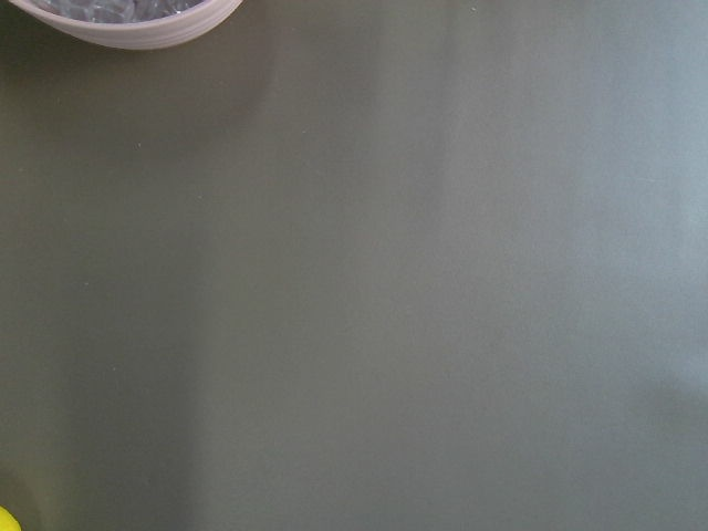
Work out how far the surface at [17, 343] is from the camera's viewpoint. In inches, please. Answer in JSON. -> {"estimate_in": 14.1}
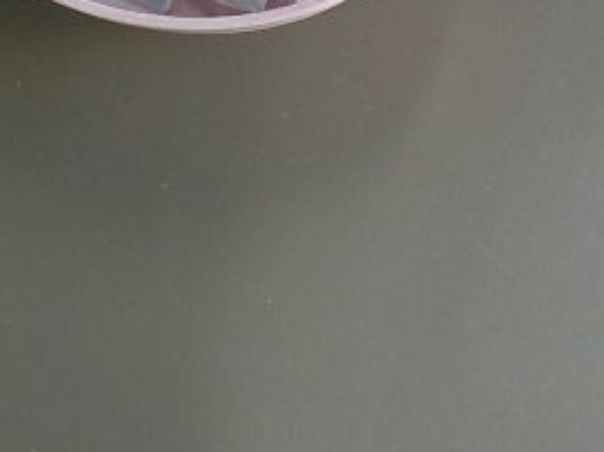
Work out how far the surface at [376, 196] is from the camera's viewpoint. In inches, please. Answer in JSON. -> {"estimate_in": 15.3}
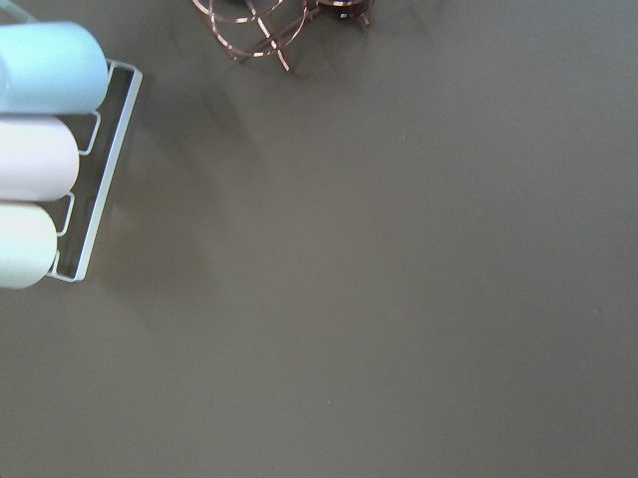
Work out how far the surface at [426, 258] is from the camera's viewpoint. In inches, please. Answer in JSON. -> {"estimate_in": 16.9}
